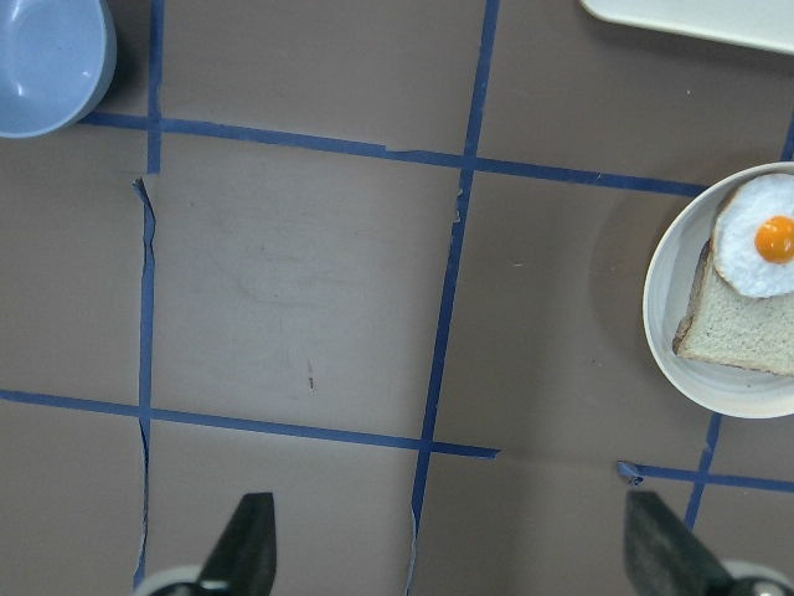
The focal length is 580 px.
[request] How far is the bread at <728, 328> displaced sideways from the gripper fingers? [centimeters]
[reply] Right 24.0 cm
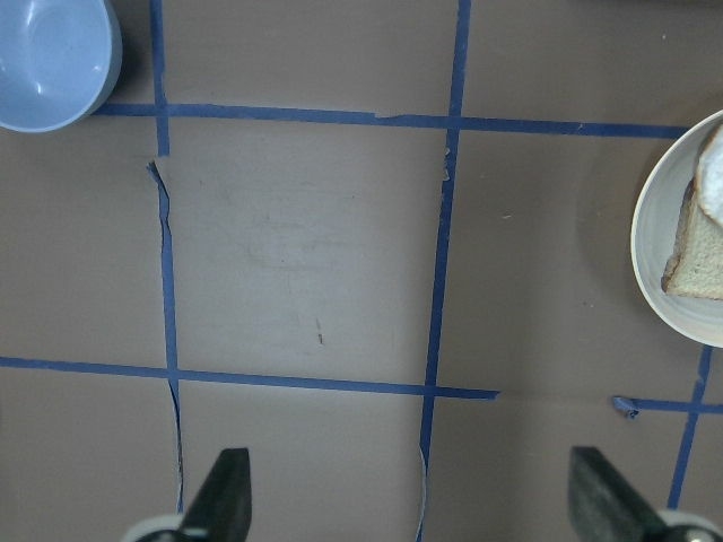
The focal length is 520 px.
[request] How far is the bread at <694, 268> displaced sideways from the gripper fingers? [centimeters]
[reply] Right 25.1 cm
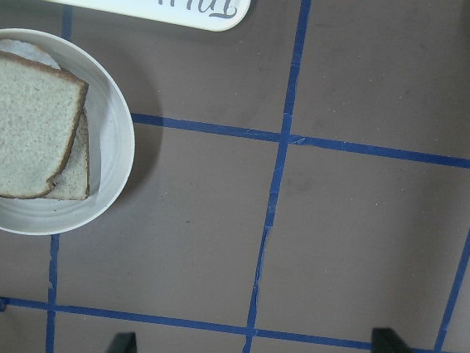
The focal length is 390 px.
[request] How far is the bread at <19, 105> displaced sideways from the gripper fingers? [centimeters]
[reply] Left 20.7 cm
